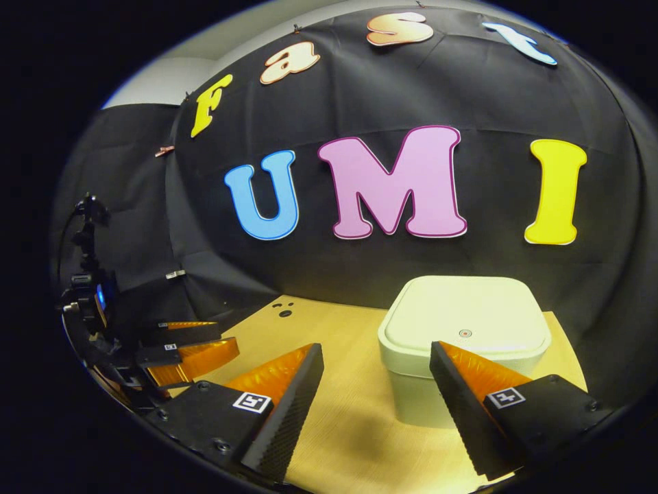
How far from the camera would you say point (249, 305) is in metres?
0.979

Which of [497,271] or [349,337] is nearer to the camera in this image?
[497,271]

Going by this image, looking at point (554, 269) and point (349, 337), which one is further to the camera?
point (349, 337)

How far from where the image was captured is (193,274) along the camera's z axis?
0.898 metres

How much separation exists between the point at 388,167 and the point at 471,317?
0.396 meters

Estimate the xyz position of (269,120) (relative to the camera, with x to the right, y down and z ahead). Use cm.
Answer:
(-20.8, -43.6, 55.5)

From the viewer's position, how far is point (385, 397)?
1.153 ft

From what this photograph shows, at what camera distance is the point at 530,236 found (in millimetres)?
346

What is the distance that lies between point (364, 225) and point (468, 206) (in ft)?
0.850

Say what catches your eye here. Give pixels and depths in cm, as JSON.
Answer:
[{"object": "light wooden tabletop", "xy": [351, 418], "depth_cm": 31.0}, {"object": "small round button", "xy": [464, 333], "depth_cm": 18.0}]

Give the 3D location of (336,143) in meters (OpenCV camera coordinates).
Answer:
(0.006, -0.290, 0.494)

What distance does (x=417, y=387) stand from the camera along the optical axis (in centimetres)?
19.0

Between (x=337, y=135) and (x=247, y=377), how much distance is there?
55.8 centimetres

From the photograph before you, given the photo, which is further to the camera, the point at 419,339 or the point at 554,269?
the point at 554,269

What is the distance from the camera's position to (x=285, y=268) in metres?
0.805

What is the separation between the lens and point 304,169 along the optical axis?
1.861 feet

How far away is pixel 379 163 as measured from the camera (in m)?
0.463

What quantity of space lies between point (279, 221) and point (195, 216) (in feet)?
1.678
